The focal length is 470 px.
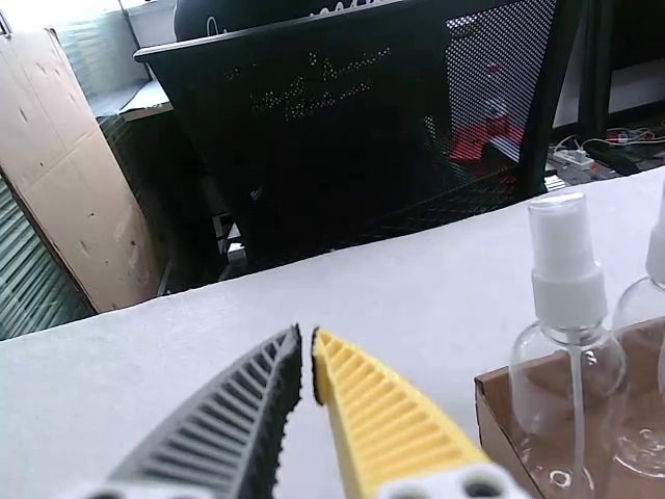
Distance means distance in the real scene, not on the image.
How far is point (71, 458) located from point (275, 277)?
0.202 meters

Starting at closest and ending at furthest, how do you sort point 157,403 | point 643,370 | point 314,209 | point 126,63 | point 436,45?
point 643,370, point 157,403, point 436,45, point 314,209, point 126,63

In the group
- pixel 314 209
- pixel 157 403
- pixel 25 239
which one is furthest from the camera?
pixel 25 239

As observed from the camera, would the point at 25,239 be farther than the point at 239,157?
Yes

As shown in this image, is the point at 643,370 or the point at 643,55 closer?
the point at 643,370

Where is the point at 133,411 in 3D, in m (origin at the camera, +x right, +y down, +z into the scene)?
(-0.136, 0.109, 0.321)

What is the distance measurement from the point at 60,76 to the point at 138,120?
32.1cm

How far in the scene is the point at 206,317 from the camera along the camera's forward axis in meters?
0.391

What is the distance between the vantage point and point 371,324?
34.9cm

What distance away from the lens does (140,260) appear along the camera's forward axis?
1.119 meters

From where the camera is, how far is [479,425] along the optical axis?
242 millimetres

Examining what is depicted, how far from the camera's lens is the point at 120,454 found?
29.1 centimetres

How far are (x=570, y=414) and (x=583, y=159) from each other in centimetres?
178.5

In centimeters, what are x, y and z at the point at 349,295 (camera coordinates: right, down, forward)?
(1.4, 3.6, 38.3)

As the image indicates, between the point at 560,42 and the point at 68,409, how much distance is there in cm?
55.7

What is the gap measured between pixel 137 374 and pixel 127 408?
0.031 metres

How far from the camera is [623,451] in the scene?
0.228 meters

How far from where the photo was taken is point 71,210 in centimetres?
90.2

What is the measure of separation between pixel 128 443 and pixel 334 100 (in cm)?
37.6

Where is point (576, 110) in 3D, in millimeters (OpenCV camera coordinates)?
(920, -531, 1778)

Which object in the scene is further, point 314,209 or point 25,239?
point 25,239

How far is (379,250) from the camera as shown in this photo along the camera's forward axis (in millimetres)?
429

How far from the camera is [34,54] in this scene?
91.2cm
